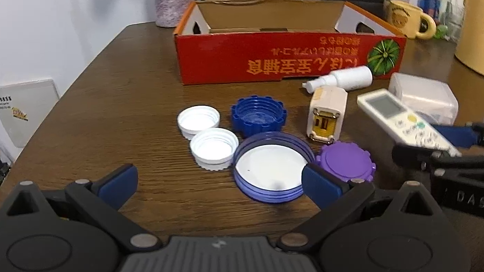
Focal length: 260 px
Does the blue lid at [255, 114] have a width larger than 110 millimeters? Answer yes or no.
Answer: no
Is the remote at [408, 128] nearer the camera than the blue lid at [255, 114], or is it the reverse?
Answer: the remote
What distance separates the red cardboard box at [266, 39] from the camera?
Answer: around 304 millimeters
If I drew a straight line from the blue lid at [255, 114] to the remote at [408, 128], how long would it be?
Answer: around 150 millimeters
